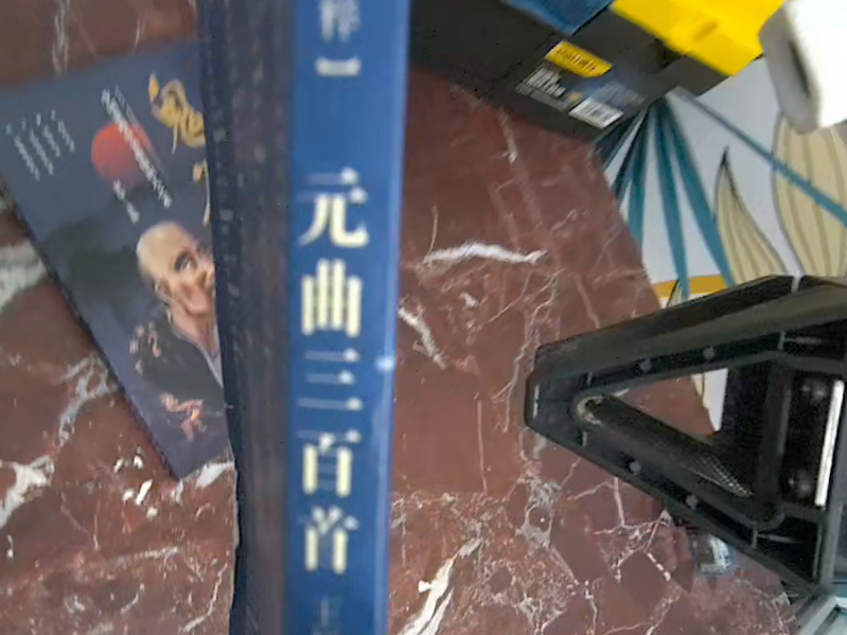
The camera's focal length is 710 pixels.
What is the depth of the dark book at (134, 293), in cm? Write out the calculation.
Real size: about 21.5 cm
Edge pixels: (74, 72), (185, 476)
Size in pixels = sqrt((185 - 74)^2 + (476 - 72)^2) = 419 px
Distance = focal length * real size / size in pixels = 710 * 21.5 / 419 = 36.4 cm
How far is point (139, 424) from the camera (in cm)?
37.4
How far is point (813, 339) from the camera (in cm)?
16.2
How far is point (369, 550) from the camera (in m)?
0.065
